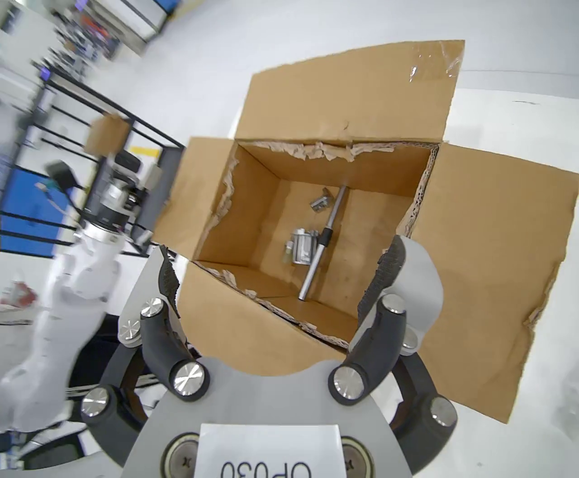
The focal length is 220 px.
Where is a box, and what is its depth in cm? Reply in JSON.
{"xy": [109, 131], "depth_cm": 112.7}
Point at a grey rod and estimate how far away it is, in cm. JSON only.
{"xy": [314, 264], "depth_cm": 38.4}
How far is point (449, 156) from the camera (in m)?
0.21
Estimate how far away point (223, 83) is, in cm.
192.5
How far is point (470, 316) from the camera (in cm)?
18.2
